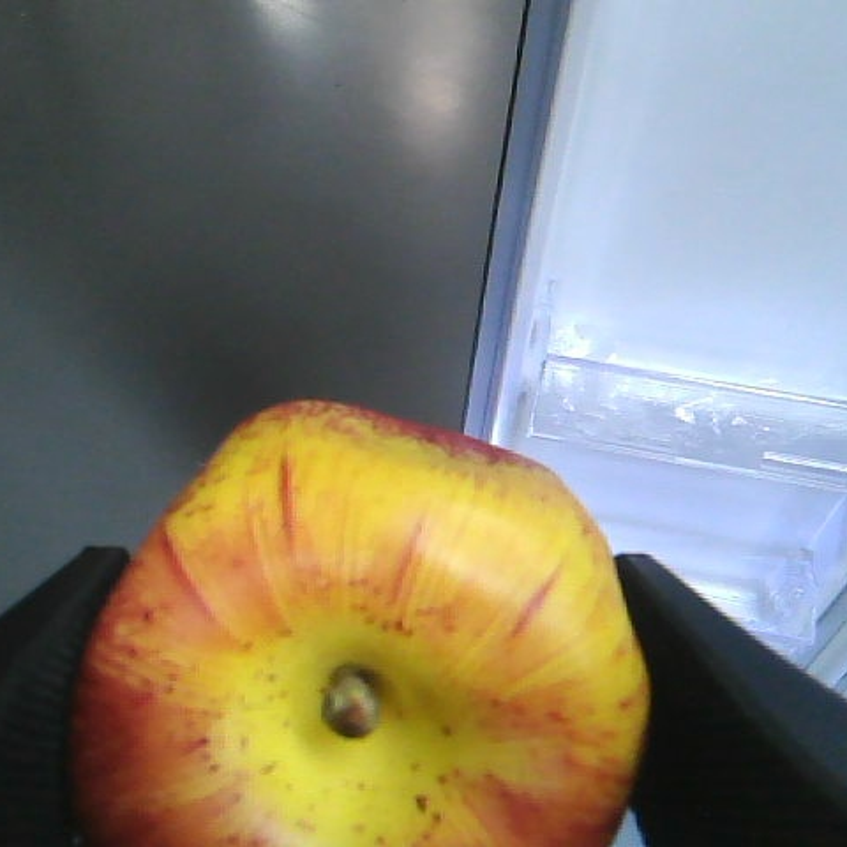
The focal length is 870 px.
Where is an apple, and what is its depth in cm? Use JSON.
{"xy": [367, 643], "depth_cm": 9.5}
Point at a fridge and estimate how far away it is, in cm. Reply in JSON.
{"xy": [710, 318], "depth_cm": 60.2}
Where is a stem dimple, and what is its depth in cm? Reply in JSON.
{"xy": [352, 704], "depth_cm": 9.5}
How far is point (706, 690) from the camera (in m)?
0.089
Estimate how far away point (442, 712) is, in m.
0.095
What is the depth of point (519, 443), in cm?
71.3
